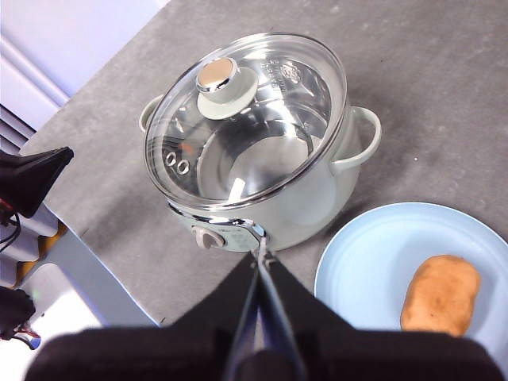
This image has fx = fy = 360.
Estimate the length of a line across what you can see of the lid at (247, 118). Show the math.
Actual size ≈ 23.2 cm
Edge pixels: (157, 186), (333, 55)
Size in pixels = √((333 − 157)² + (186 − 55)²) = 219 px
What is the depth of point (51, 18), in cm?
121.6
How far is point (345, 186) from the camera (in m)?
0.396
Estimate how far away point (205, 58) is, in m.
0.464
